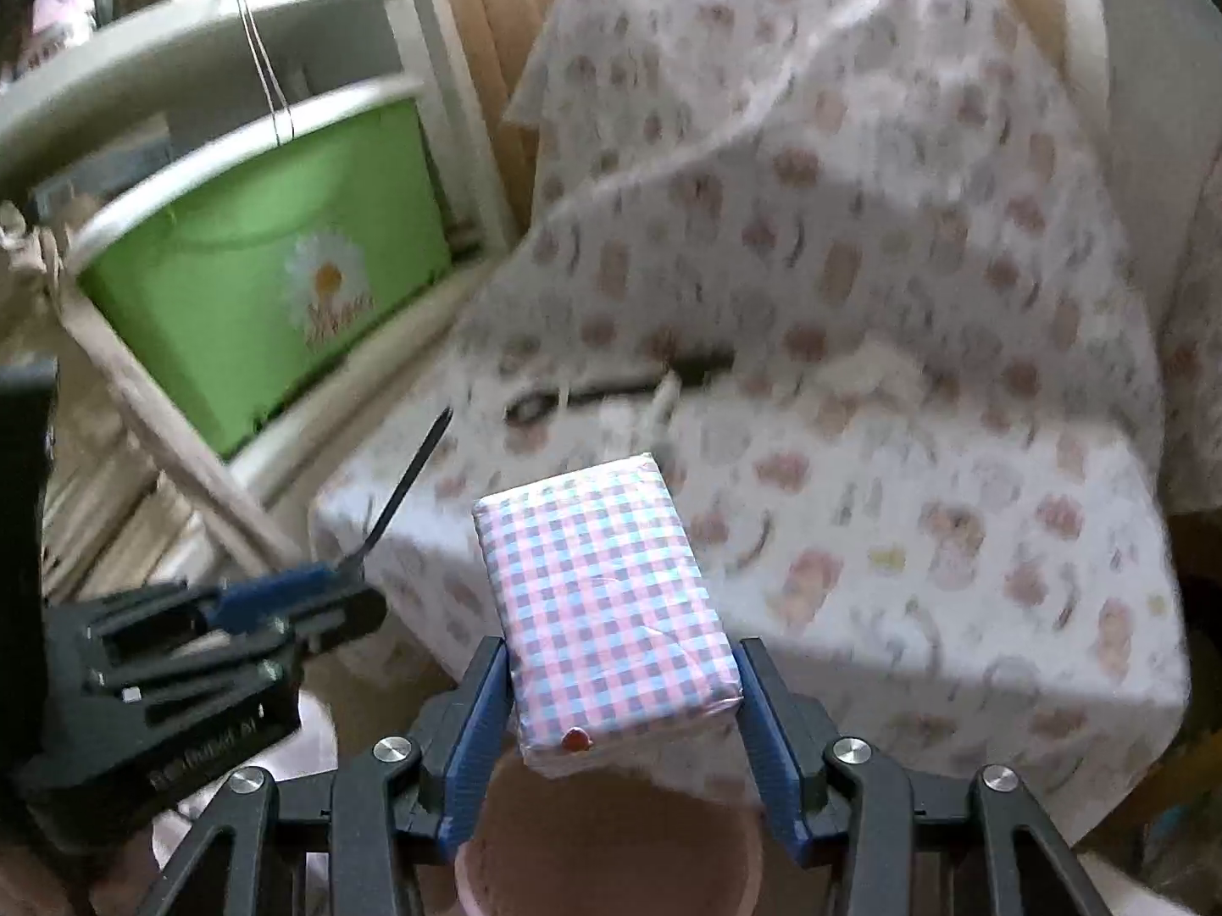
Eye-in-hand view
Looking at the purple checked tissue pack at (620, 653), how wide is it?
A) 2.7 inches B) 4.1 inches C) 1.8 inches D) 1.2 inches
C
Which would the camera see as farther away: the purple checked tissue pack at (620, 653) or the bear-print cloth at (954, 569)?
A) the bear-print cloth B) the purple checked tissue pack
A
